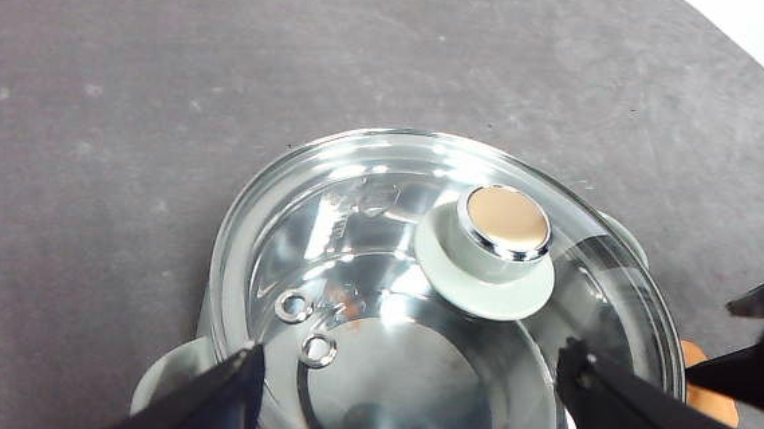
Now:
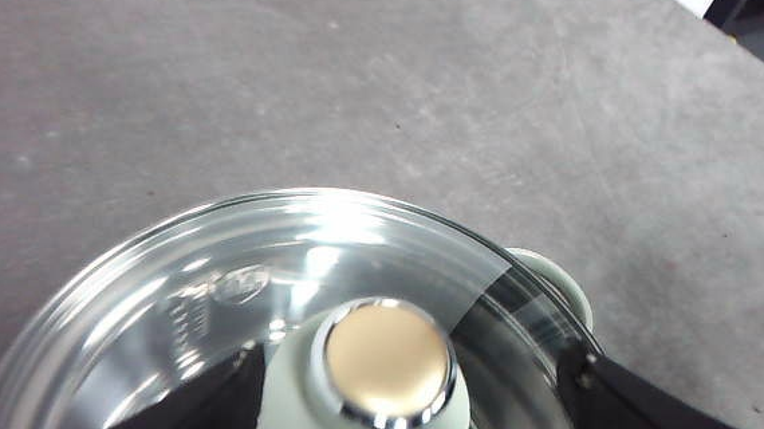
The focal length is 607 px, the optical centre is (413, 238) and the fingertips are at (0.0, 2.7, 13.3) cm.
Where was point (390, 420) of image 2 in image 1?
[504, 251]
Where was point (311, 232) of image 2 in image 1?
[439, 168]
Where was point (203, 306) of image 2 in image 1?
[346, 214]
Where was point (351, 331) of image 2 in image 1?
[485, 198]
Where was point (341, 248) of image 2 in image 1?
[458, 185]
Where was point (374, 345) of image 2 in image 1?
[498, 210]
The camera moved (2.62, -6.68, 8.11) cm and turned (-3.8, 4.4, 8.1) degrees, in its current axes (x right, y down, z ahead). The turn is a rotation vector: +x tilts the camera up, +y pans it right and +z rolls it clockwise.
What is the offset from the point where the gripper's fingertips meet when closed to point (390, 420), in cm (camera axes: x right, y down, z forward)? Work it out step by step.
Match in image 1: (504, 251)
Lens distortion: small
Corrected for the turn = (504, 251) rotated by (3.8, -4.4, -8.1) degrees = (455, 201)
Disparity in y = 201 - 420 = -219 px
Pixels from centre = 201 - 238 = -37 px
Depth = (focal length · move down - pixels from centre · move ahead) / disparity = (607 · (-6.68) - (-37) · 8.11) / (-219) = (-4054.76 - (-300.07)) / (-219) = -3754.69 / (-219) = 17.1 cm
Right of the camera = (x - centre x) · depth / focal length = (390 - 413) · 17.1 / 607 = -0.6 cm
Down from the camera = (y - centre y) · depth / focal length = (420 - 238) · 17.1 / 607 = 5.1 cm
Offset = (right, down, depth) - fingertips = (-0.6, 5.1, 17.1) - (0.0, 2.7, 13.3) = (-0.6, 2.4, 3.8) cm
Is that point where the fingertips would close? no
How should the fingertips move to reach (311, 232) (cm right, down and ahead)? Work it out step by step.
Match in image 1: (439, 168)
Lens distortion: small
Corrected for the turn = (439, 168) rotated by (3.8, -4.4, -8.1) degrees = (379, 127)
Disparity in y = 127 - 232 = -105 px
Pixels from centre = 127 - 238 = -111 px
Depth = (focal length · move down - pixels from centre · move ahead) / disparity = (607 · (-6.68) - (-111) · 8.11) / (-105) = (-4054.76 - (-900.21)) / (-105) = -3154.55 / (-105) = 30.0 cm
Right of the camera = (x - centre x) · depth / focal length = (311 - 413) · 30.0 / 607 = -5.0 cm
Down from the camera = (y - centre y) · depth / focal length = (232 - 238) · 30.0 / 607 = -0.3 cm
Offset = (right, down, depth) - fingertips = (-5.0, -0.3, 30.0) - (0.0, 2.7, 13.3) = (-5.0, -3.0, 16.7) cm
Is that point where the fingertips would close? no
